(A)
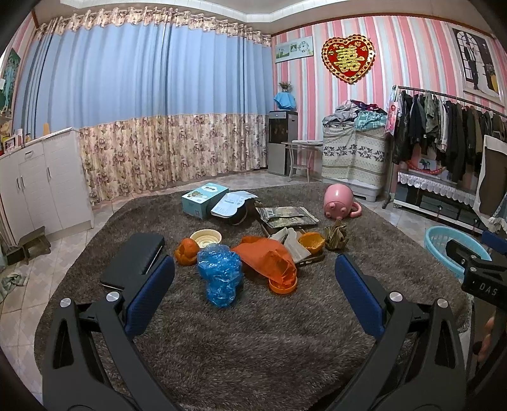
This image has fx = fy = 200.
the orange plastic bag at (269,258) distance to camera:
27.2 cm.
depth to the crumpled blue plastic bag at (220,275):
23.5 cm.
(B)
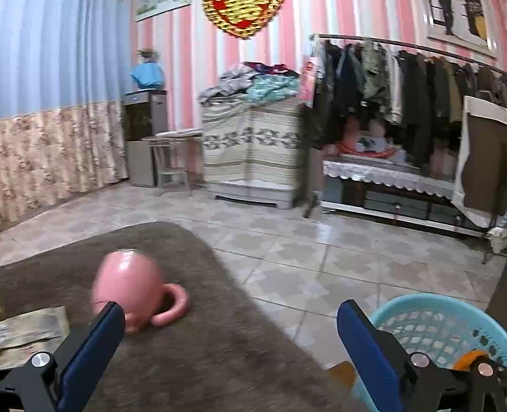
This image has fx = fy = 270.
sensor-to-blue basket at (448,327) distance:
29.5 cm.
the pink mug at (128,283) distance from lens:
24.1 cm.
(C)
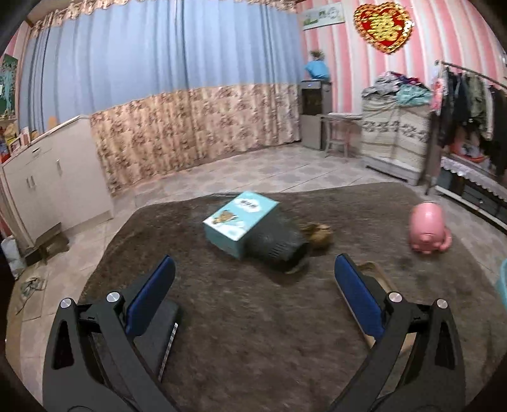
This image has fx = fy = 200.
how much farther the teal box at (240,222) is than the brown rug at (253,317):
8.7 cm.
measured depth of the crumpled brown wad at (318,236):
27.8 cm.
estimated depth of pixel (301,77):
248.1 cm.
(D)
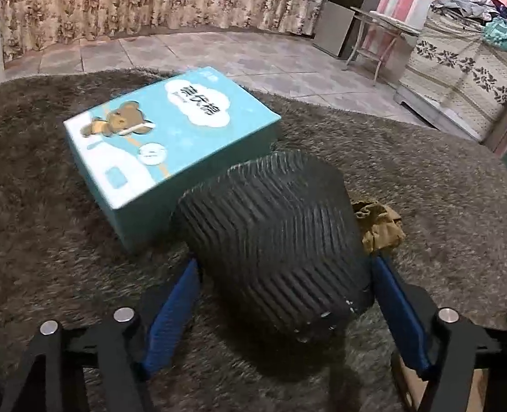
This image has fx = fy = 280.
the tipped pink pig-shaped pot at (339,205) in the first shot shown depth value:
43.0 cm.
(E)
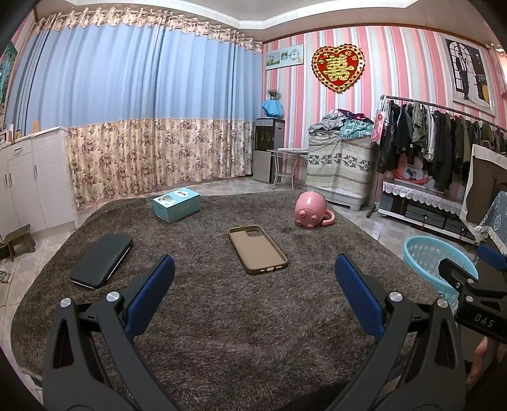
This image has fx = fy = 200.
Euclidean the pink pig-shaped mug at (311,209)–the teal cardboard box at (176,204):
31.4 cm.
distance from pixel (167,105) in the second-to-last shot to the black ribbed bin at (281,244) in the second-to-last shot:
9.9 cm.
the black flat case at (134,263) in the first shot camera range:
27.1 cm.
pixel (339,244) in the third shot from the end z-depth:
29.5 cm.
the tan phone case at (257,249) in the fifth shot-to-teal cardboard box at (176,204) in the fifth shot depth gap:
8.0 cm.
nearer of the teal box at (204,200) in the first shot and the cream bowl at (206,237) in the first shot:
The cream bowl.
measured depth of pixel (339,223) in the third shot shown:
33.3 cm.
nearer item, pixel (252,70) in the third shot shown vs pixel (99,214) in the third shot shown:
Pixel (99,214) in the third shot shown.
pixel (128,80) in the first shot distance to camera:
158.8 cm.
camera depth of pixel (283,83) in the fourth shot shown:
154.4 cm.
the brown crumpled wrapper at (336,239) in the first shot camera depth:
32.7 cm.
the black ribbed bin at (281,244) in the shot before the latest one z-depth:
9.6 cm.
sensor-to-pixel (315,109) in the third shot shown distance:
241.4 cm.
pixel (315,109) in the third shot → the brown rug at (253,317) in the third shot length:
276.2 cm.
